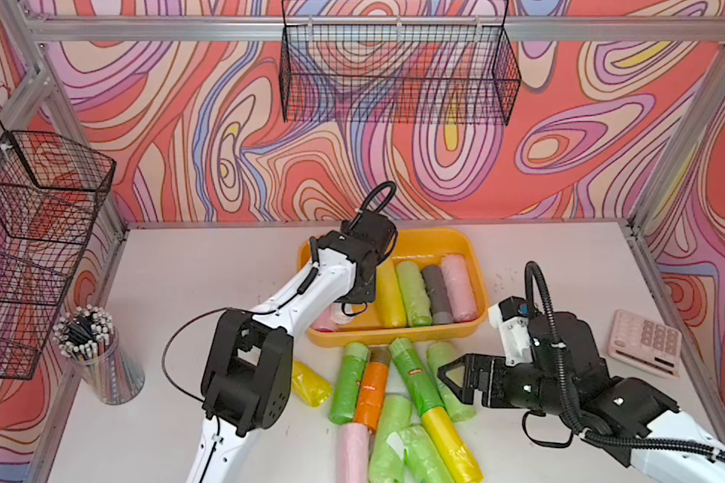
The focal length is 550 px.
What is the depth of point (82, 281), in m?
1.11
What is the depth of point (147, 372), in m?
1.00
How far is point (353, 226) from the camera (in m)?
0.87
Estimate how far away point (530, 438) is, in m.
0.68
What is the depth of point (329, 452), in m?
0.89
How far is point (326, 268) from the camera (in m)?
0.73
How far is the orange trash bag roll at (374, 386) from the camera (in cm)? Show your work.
Opposite edges: (364, 426), (383, 346)
Physical size ≈ 14.1 cm
Size in pixels = √((383 − 364)² + (426 − 346)²) = 82 px
Depth = focal length × physical size ÷ size in pixels = 550 × 14.1 ÷ 82 = 94.6 cm
